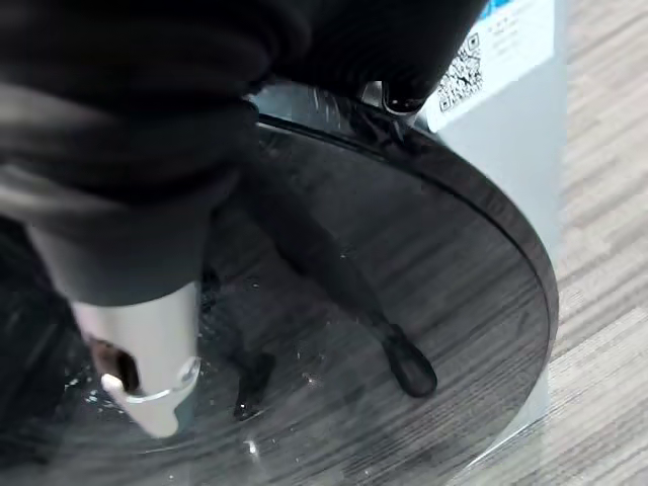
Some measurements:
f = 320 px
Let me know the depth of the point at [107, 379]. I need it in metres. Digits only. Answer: 0.098
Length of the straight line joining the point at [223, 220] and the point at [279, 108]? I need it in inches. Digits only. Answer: 1.8
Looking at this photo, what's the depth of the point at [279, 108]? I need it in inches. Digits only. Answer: 4.0
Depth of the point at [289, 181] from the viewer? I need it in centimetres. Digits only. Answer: 11.2
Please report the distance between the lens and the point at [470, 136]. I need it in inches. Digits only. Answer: 6.5
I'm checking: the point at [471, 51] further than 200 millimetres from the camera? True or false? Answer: false
